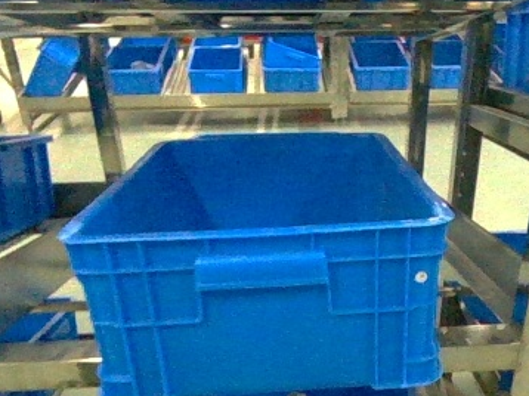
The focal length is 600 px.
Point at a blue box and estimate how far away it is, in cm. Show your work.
Pixel: (250, 262)
Edges: (78, 276), (442, 252)
Apparent span = sqrt((442 - 78)^2 + (276 - 252)^2) = 365 px
Actual span ≈ 30.3 cm
Distance = focal length * actual span / apparent span = 600 * 30.3 / 365 = 49.8 cm
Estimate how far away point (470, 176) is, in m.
1.258
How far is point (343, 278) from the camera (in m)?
0.503
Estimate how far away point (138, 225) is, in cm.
66.1
